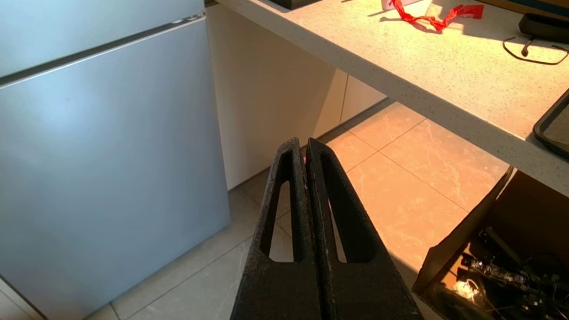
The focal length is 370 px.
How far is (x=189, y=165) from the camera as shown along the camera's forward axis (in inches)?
40.25

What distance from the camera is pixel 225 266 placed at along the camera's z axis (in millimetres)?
1234

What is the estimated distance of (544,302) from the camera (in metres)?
1.118

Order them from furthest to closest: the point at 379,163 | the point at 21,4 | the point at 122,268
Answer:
the point at 379,163
the point at 122,268
the point at 21,4

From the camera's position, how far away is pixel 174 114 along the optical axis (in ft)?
2.922

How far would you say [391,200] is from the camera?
4.744 ft

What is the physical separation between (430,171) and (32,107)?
1.394 metres

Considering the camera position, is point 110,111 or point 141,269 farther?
point 141,269

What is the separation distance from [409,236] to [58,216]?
42.96 inches

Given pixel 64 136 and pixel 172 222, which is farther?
pixel 172 222

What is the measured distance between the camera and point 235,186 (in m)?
1.351

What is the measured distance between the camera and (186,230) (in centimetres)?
117.2

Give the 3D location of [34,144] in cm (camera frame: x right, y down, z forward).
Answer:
(-48.6, -3.1, 70.2)

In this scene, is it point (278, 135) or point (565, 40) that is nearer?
point (565, 40)

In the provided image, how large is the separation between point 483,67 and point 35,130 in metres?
0.790

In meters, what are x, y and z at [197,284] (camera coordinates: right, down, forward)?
(-0.284, 0.399, 1.189)

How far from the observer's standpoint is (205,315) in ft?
3.670

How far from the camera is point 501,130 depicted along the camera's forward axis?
476 millimetres

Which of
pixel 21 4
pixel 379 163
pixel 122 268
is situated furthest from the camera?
pixel 379 163

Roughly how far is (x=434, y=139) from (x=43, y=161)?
1503 millimetres

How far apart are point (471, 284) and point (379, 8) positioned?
93.9cm

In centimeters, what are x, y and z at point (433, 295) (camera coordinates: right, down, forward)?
(44.1, 40.3, 112.0)

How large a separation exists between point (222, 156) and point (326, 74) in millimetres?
507
